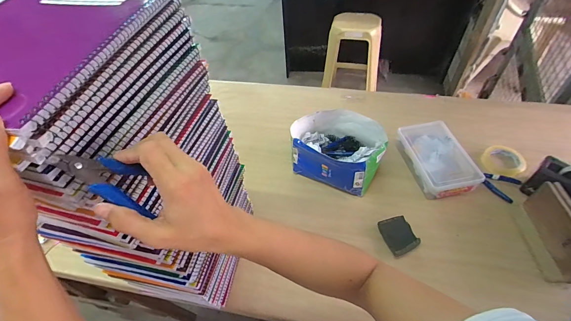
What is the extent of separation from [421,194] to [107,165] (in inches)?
32.65

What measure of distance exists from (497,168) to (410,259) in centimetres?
49.6

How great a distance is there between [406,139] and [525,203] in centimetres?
35.7

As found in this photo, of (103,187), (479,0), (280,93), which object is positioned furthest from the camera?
(479,0)

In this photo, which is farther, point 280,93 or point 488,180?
point 280,93

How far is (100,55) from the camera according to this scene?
25.8 centimetres

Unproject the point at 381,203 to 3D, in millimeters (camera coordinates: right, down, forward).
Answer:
(278, 124, 838)

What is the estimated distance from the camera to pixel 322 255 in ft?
1.13

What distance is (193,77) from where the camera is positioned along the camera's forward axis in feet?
1.30

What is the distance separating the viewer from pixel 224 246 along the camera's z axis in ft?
0.94

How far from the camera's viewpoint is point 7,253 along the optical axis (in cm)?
21.8

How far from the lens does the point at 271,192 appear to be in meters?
0.88

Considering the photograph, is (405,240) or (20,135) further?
(405,240)

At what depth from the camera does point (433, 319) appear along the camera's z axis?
30.2 cm

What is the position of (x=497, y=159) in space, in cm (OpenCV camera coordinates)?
(70.2, -0.4, 95.8)

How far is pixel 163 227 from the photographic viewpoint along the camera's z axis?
0.811 ft

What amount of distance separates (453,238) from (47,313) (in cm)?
85.9

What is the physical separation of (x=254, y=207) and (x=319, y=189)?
0.660ft

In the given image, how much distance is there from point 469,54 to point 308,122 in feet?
6.86

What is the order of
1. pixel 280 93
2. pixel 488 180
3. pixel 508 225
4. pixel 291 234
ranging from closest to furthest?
pixel 291 234, pixel 508 225, pixel 488 180, pixel 280 93

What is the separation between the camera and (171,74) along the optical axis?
0.35 meters

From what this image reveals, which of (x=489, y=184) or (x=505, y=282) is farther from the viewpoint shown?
(x=489, y=184)

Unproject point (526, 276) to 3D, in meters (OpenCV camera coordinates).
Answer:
(0.594, 0.285, 0.713)
